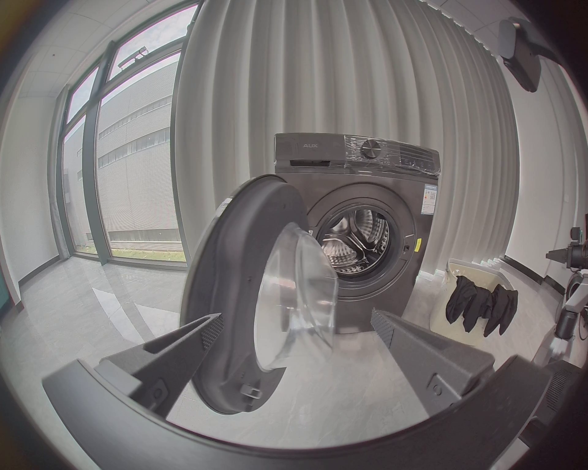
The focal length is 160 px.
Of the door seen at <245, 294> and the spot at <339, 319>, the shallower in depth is the door seen at <245, 294>.
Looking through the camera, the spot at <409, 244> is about 20.6 inches away.
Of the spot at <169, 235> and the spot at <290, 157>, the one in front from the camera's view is the spot at <290, 157>.
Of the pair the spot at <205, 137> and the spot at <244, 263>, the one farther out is the spot at <205, 137>.
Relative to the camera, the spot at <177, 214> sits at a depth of 38.5 inches.
